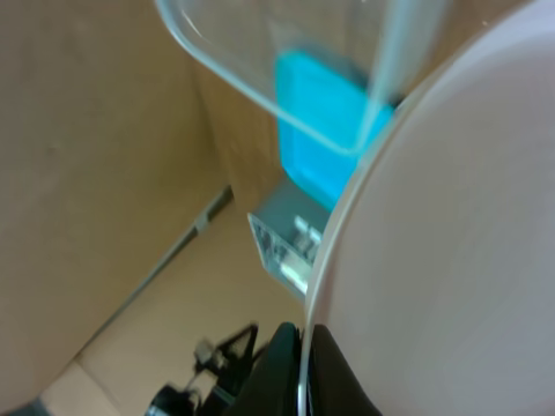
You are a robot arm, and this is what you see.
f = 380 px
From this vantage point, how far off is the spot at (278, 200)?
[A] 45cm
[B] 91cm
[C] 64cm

C

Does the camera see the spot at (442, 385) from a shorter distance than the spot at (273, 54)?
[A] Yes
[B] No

A

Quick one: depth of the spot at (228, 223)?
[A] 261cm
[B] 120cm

B

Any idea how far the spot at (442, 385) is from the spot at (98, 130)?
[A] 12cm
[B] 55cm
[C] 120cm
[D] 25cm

B

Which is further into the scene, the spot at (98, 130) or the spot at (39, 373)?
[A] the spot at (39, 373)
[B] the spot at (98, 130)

A

